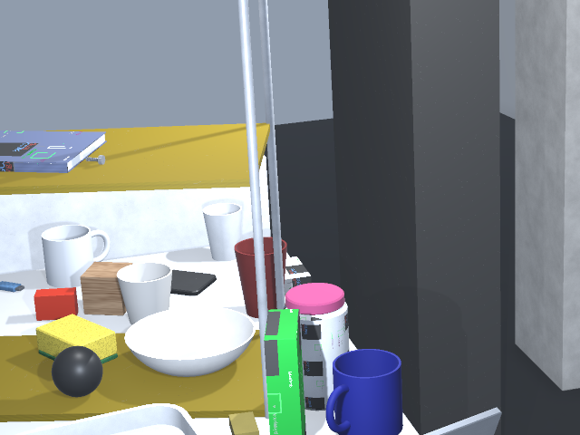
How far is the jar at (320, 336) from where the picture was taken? 5.7 ft
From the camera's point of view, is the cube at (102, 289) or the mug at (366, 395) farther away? The cube
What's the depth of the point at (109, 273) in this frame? 6.9 ft
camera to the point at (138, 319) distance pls 6.7 ft
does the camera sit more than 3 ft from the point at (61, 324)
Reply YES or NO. YES
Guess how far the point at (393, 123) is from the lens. 9.8 ft
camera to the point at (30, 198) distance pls 7.8 ft
